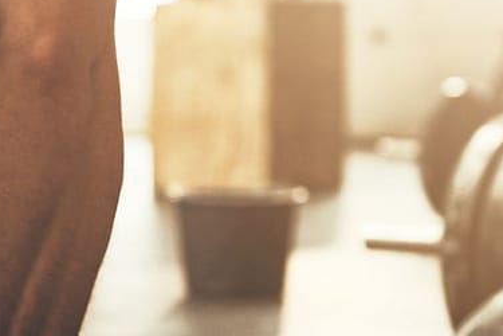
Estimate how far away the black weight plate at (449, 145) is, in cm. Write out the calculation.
Opposite edges: (485, 95), (429, 205)
Real size ~ 32.6 cm
Size in the image = sqrt((485 - 429)**2 + (205 - 95)**2) = 123 px
Focal length ~ 1550 px
Distance from the camera = focal length * real size / size in the image = 1550 * 32.6 / 123 = 410.8 cm
